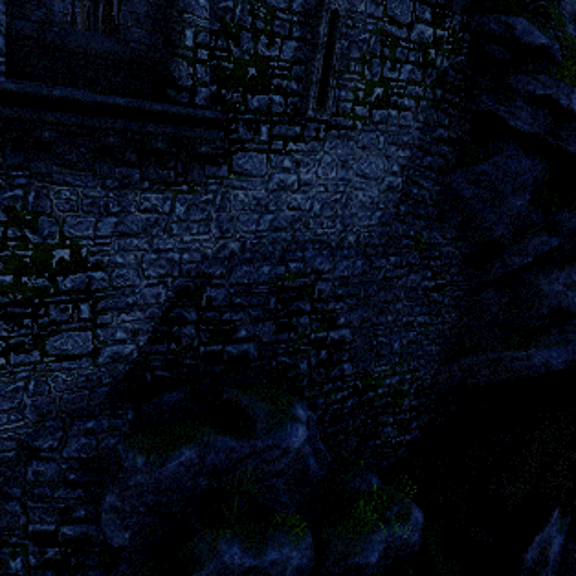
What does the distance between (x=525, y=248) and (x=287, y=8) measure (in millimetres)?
9964

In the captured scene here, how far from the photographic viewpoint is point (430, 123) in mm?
15228

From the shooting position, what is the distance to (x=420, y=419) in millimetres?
18092

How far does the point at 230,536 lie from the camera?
10.8 metres

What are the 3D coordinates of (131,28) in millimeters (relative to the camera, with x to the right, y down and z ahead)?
(-2626, -4440, 10695)

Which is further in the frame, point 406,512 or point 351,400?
point 351,400

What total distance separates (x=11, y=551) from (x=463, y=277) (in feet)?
44.0

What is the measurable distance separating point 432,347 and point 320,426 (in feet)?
15.2

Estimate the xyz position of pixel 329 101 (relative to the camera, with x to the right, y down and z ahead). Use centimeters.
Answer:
(96, -405, 1302)

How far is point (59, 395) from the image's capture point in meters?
11.8

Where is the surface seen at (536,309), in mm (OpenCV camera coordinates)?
(7799, 661, 17583)

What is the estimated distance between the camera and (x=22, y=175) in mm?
10088

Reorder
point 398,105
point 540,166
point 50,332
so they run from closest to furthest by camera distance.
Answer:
point 50,332
point 398,105
point 540,166

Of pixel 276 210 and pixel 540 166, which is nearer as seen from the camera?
pixel 276 210

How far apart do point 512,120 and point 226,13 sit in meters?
8.50

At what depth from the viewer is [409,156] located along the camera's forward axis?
15359mm

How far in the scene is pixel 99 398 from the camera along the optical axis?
1234cm

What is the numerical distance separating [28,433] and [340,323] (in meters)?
7.37

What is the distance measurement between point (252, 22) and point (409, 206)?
21.3 feet

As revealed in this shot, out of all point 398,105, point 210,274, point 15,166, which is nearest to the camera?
point 15,166

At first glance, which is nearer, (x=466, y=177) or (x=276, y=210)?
(x=276, y=210)

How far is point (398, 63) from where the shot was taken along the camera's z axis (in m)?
14.0

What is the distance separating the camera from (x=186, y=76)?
10.9 metres
